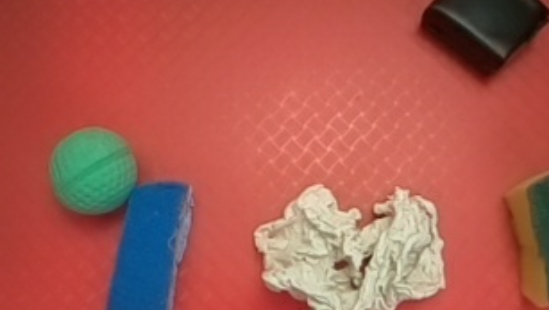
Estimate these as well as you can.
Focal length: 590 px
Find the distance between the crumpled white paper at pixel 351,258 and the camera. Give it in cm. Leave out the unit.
27.3
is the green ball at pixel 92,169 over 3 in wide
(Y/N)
N
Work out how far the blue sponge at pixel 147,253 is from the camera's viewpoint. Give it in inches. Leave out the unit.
10.8
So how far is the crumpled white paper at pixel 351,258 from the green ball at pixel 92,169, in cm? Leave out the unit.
12.3
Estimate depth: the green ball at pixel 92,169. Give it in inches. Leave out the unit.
10.2
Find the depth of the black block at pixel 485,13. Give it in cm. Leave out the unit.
28.5
